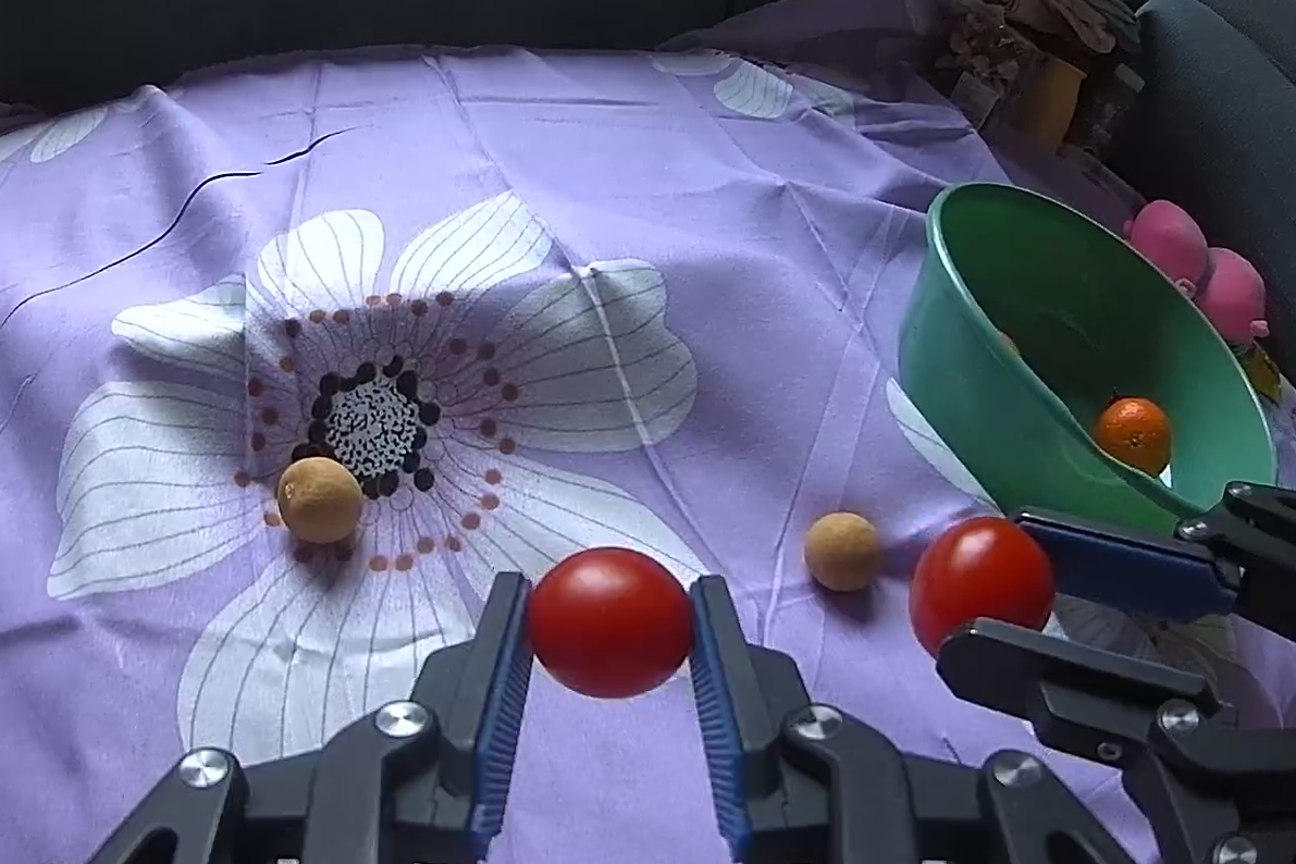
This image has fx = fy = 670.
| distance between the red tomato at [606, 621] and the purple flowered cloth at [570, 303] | 0.161 meters. |
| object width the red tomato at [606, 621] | 0.027 meters. |
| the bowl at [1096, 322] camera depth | 0.306 meters. |
